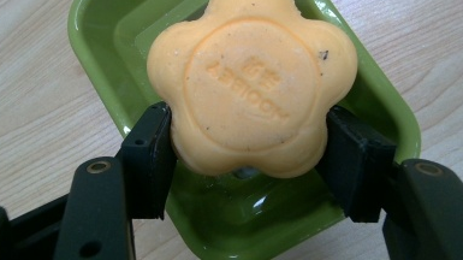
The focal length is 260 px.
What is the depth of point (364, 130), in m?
0.072
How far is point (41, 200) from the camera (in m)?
0.152
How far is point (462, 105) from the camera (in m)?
0.113
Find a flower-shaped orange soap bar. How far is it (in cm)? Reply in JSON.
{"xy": [251, 66], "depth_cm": 6.3}
